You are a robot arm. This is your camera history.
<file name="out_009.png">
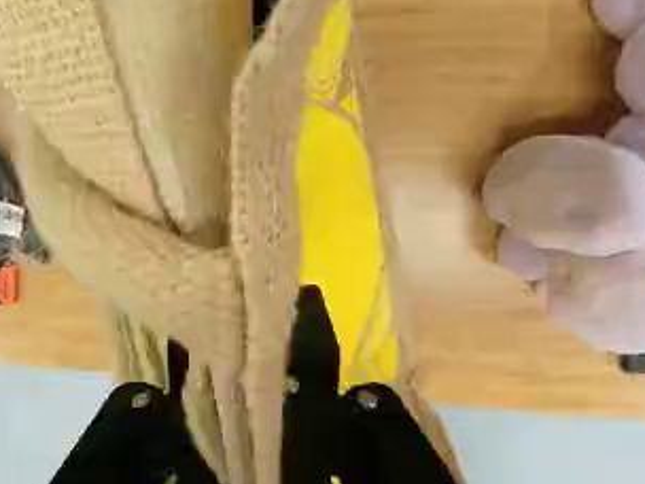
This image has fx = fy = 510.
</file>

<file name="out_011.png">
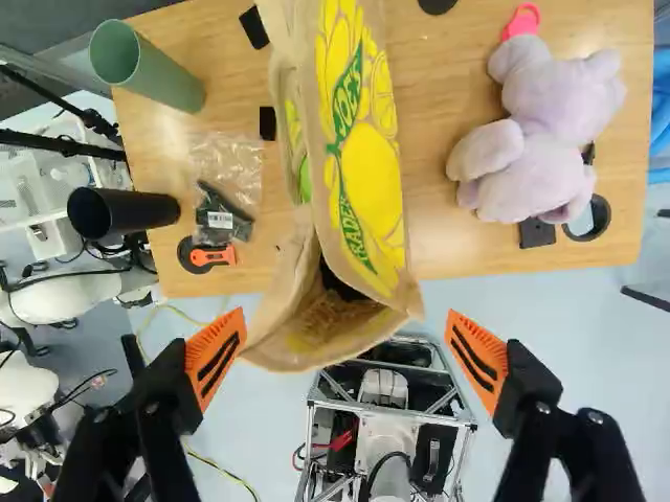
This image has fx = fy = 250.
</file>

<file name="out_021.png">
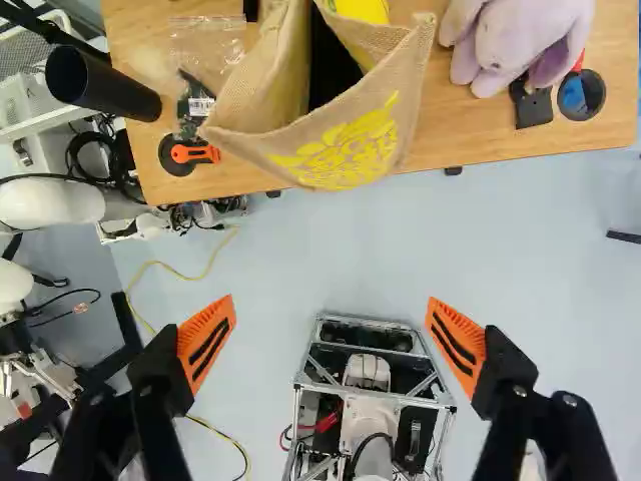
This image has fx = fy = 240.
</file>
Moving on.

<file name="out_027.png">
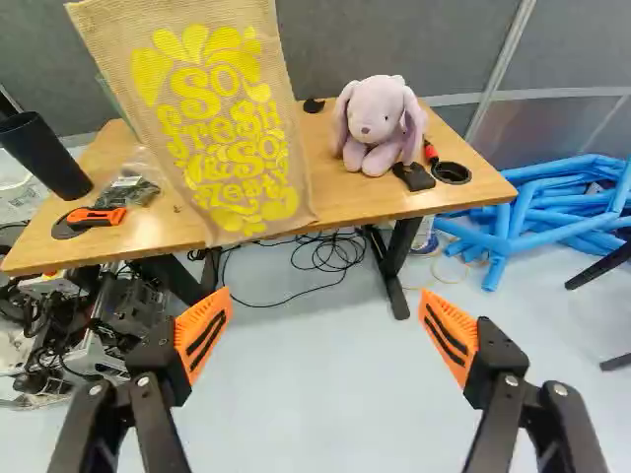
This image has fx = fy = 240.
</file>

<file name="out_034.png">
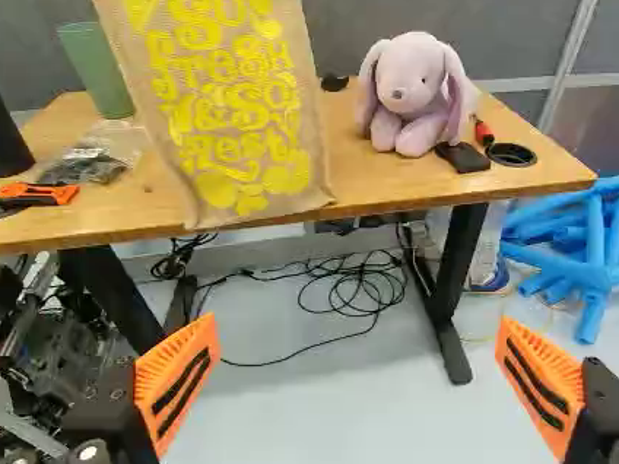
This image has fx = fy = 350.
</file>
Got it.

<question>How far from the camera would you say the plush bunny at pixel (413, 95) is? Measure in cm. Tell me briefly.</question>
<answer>Depth: 55.8 cm.</answer>
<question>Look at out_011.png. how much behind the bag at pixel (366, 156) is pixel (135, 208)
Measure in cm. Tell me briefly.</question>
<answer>About 7.7 cm.</answer>
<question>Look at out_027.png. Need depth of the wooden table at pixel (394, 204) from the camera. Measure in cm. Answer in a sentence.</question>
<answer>It's roughly 49.7 cm from the lens.</answer>
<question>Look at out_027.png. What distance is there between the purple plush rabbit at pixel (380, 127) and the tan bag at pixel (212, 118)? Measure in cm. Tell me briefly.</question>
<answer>About 31.6 cm.</answer>
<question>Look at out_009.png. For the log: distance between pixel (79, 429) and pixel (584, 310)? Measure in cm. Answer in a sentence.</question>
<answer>It comes to 137.7 cm.</answer>
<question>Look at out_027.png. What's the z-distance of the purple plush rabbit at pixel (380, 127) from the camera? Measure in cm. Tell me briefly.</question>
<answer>Maybe 47.0 cm.</answer>
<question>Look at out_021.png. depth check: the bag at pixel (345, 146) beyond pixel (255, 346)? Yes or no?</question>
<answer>No</answer>
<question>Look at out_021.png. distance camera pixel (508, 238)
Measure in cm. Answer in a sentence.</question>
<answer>I'd say 117.3 cm.</answer>
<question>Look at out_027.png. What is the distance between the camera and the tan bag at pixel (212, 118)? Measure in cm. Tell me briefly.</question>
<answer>Roughly 29.9 cm.</answer>
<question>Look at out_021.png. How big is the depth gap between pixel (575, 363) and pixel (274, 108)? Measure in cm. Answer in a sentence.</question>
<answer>My estimate is 102.6 cm.</answer>
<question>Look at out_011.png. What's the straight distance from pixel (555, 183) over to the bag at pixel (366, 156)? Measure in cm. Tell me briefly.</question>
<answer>Looks like 25.4 cm.</answer>
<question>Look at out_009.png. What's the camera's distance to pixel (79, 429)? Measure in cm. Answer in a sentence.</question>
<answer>It's roughly 136.5 cm from the lens.</answer>
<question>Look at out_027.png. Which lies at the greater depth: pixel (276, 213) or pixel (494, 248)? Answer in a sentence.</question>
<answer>Pixel (494, 248) lies farther out.</answer>
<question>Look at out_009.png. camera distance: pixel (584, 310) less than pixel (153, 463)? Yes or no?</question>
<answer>No</answer>
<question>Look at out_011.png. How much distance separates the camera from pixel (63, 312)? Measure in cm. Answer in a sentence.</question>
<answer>It's about 56.0 cm away.</answer>
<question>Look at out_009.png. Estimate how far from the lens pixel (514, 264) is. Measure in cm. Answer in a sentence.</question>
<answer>The depth is 48.8 cm.</answer>
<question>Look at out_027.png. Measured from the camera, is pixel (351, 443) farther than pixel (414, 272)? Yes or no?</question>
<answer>No</answer>
